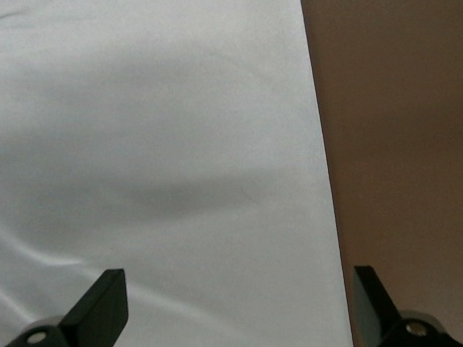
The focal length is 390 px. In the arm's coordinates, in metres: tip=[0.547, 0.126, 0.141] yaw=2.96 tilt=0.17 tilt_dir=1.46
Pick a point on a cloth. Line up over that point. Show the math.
Cloth: pixel (125, 91)
Going straight down, the gripper lands at: (248, 157)
Error right in the picture ≈ -0.090 m
Error up in the picture ≈ 0.054 m
Picture right, in the arm's axes = (cos(yaw), sin(yaw)) = (cos(2.96), sin(2.96)) = (-0.984, 0.181)
Picture up, in the arm's axes = (-sin(yaw), cos(yaw)) = (-0.181, -0.984)
Move = error right × picture right + error up × picture up = -0.090 × (-0.984, 0.181) + 0.054 × (-0.181, -0.984) = (0.079, -0.069) m
Target = tip + move = (0.547, 0.126) + (0.079, -0.069) = (0.626, 0.057) m
Distance to move = √(0.079² + (-0.069)²) = 0.105 m
Already lined up (within 0.02 m)? 0.105 ≥ 0.02, so no
